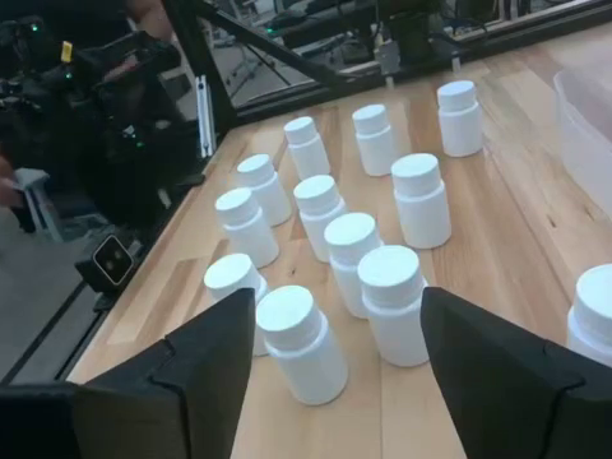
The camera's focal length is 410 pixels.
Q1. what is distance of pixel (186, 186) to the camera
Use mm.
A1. 615

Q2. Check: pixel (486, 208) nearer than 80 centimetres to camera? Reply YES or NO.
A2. YES

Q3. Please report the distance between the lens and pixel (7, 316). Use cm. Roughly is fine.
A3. 218

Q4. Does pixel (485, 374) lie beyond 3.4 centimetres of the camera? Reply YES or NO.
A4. YES

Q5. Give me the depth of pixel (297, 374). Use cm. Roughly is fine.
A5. 24

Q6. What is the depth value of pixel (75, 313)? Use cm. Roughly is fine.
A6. 203

